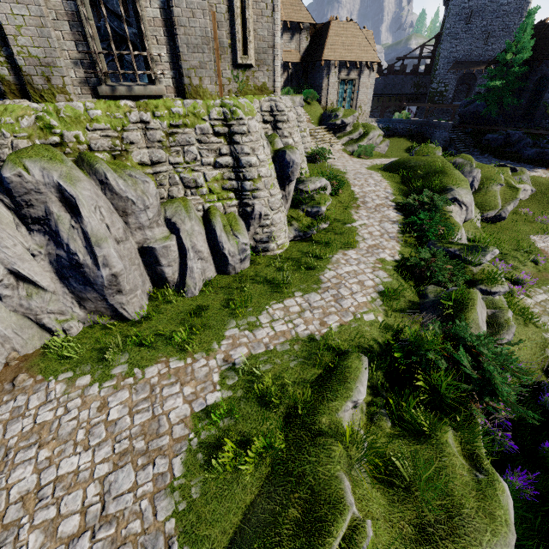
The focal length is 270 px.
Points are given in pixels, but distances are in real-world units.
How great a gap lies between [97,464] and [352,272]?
8334 mm

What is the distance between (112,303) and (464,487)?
27.1ft

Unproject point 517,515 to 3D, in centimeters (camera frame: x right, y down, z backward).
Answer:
(524, 518, -591)

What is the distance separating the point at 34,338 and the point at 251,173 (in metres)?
7.75

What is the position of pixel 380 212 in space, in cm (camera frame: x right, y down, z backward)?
(524, -308, -1359)

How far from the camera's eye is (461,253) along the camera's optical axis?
1030cm

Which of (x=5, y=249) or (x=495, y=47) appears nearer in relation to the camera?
(x=5, y=249)

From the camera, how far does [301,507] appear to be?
13.4 ft

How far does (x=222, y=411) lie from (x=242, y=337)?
7.01 ft

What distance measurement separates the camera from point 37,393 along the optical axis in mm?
6246

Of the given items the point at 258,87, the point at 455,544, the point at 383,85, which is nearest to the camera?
the point at 455,544

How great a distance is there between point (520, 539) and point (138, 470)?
7.74 metres

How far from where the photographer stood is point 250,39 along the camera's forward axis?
1077 cm

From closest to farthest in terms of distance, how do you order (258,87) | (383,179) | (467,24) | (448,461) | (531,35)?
(448,461) → (258,87) → (383,179) → (531,35) → (467,24)

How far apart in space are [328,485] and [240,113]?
9631 mm

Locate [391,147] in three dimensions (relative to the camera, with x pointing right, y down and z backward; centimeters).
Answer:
(1328, -1444, -3112)

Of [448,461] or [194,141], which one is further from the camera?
[194,141]

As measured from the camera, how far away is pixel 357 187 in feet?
51.4

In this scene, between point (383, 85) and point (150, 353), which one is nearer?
point (150, 353)

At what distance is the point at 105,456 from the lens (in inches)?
201

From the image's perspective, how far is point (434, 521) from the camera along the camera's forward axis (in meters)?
3.97

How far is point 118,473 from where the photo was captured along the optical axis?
488cm

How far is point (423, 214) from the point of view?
12.6 m
